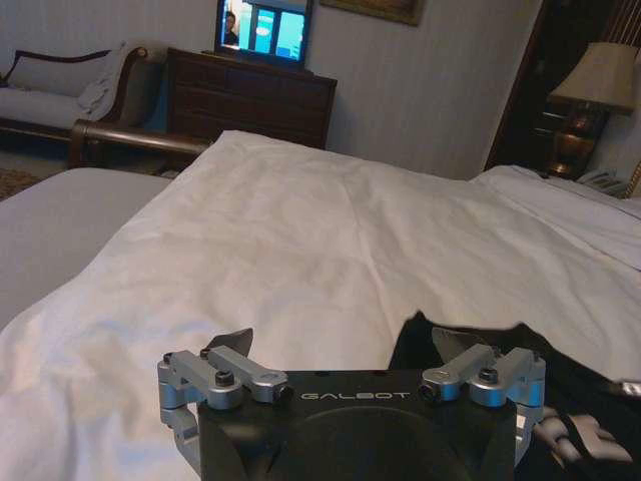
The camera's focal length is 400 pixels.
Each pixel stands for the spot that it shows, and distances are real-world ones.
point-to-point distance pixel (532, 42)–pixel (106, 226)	345 cm
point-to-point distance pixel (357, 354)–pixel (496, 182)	139 cm
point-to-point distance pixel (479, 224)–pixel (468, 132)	281 cm
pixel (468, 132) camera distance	348 cm
